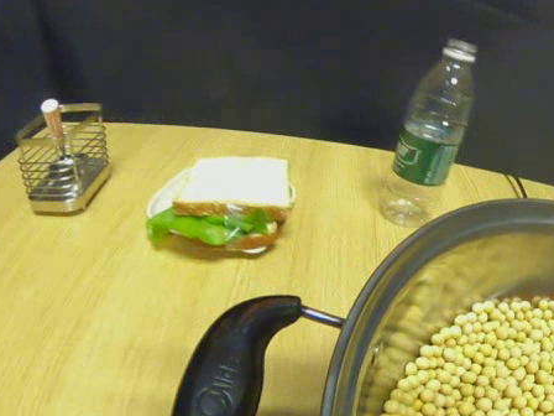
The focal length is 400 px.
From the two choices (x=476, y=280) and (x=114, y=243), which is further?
(x=114, y=243)

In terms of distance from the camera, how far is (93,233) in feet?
1.048

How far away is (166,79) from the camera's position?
58.7cm

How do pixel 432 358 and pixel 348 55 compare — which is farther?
pixel 348 55

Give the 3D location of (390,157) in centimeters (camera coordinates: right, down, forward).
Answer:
(14.4, -7.7, 49.2)

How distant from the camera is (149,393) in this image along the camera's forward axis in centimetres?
19.7

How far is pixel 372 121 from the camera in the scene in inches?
22.60

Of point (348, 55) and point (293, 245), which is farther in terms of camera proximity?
point (348, 55)

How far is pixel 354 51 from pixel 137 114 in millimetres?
362

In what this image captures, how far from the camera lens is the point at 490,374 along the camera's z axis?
0.533 ft

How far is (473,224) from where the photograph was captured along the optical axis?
6.72 inches

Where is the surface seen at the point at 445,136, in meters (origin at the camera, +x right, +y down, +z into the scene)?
(0.140, -0.073, 0.307)

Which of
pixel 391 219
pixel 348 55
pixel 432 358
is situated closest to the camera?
pixel 432 358

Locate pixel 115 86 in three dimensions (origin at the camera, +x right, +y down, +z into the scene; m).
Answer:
(-0.282, -0.235, 0.595)

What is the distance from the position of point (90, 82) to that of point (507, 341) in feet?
2.267

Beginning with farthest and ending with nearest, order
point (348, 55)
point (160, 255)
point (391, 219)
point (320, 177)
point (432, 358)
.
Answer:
point (348, 55)
point (320, 177)
point (391, 219)
point (160, 255)
point (432, 358)

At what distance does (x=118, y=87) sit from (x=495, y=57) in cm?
58.2

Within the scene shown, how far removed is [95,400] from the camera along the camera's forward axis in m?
0.188

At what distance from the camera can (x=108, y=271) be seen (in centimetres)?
28.2

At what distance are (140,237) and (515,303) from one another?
29.0 centimetres

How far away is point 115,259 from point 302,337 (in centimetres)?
16.4

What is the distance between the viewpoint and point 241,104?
597 millimetres

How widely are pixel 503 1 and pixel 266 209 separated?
46.1 centimetres
